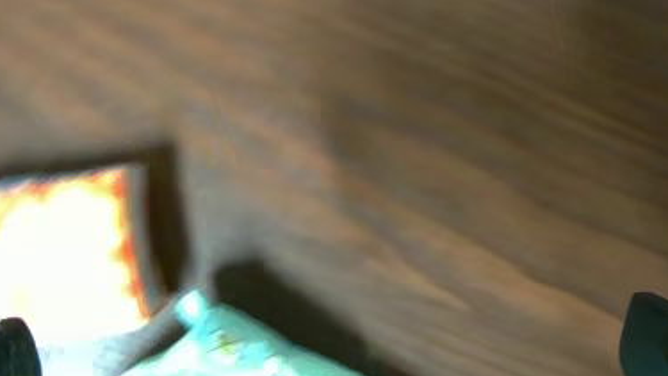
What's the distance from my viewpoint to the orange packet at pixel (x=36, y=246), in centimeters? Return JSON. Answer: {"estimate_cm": 18.1}
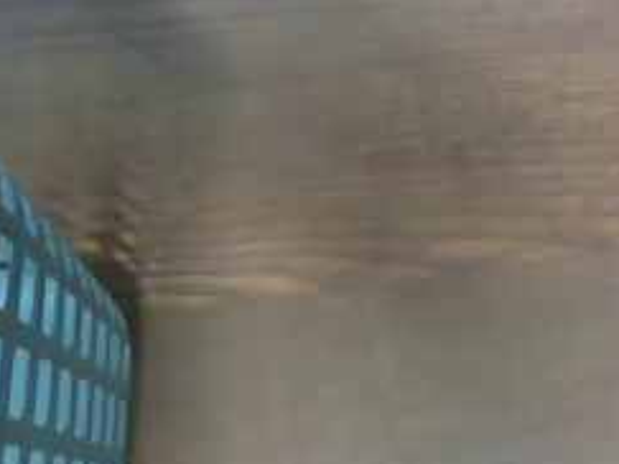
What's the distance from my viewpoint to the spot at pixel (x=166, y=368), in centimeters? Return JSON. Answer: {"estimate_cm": 50.3}
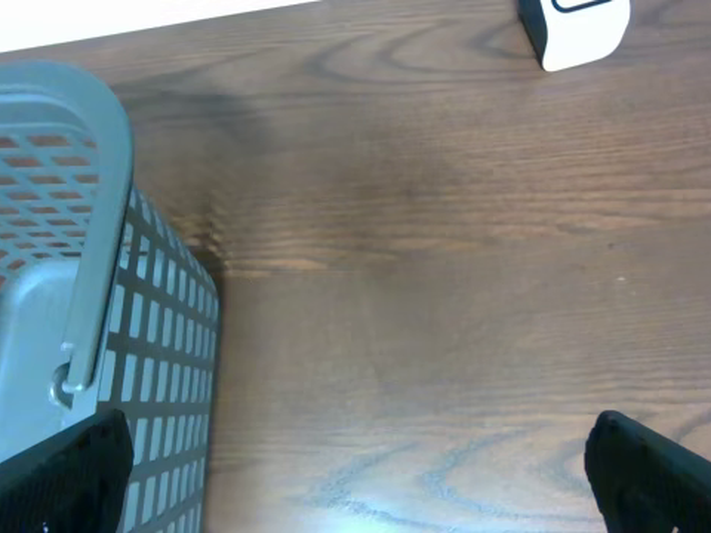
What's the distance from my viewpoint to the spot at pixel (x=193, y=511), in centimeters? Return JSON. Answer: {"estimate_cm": 39.7}
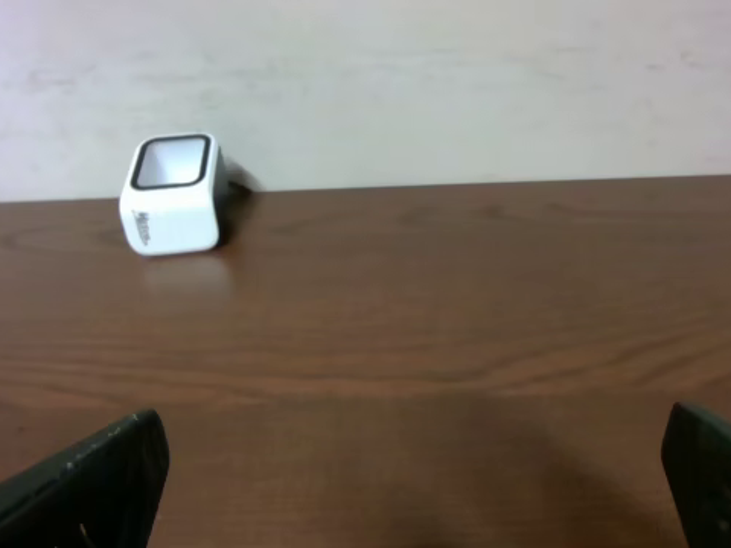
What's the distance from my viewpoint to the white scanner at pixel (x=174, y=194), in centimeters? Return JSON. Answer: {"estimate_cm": 48.5}
